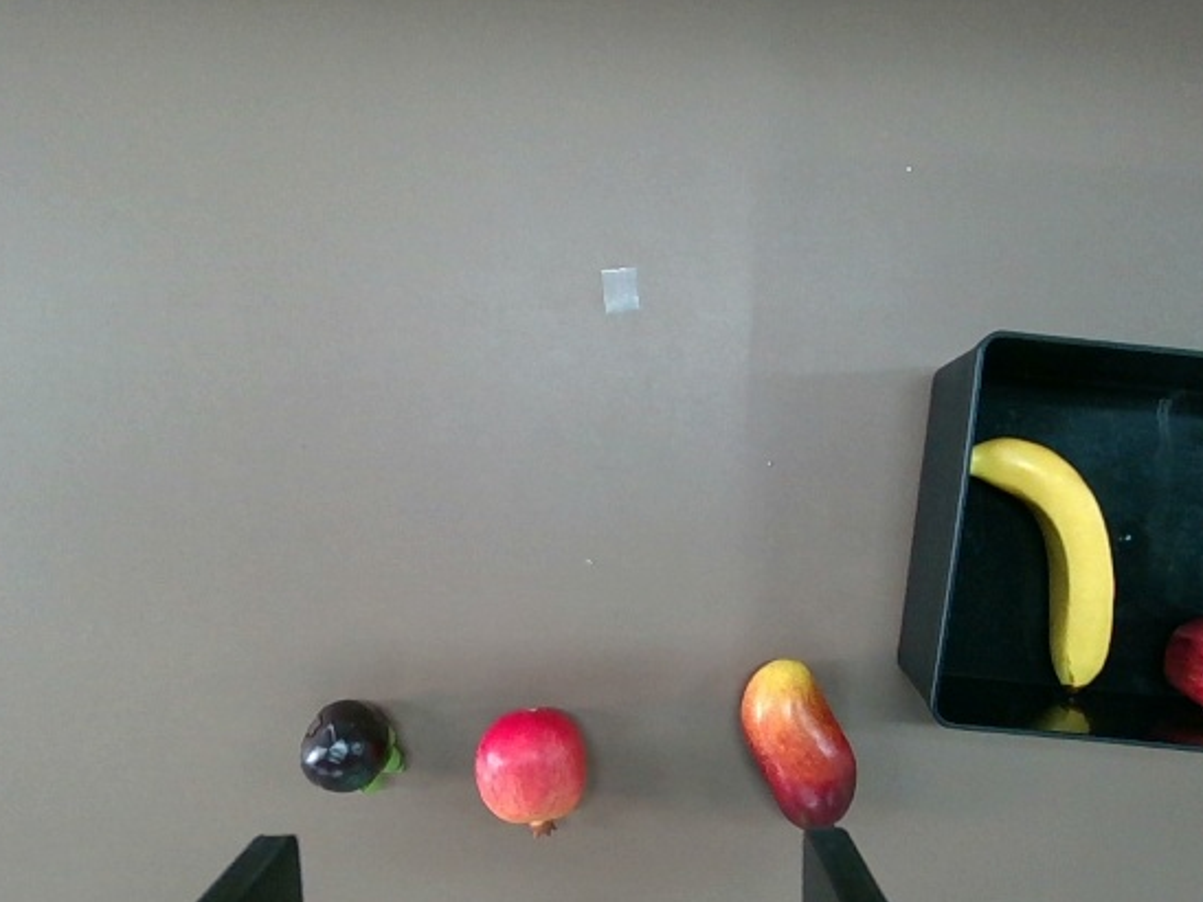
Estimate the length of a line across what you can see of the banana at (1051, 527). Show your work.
Actual size ≈ 16.3 cm
Edges: (1013, 438), (1106, 656)
Apparent size = √((1106 − 1013)² + (656 − 438)²) = 237 px
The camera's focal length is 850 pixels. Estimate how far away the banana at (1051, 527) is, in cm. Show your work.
Distance = focal length × actual size ÷ apparent size = 850 × 16.3 ÷ 237 = 58.5 cm
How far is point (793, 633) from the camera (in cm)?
61.3
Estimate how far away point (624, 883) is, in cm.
63.3
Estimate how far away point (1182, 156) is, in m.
0.576
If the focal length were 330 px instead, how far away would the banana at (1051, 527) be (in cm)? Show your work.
Distance = focal length × actual size ÷ apparent size = 330 × 16.3 ÷ 237 = 22.7 cm
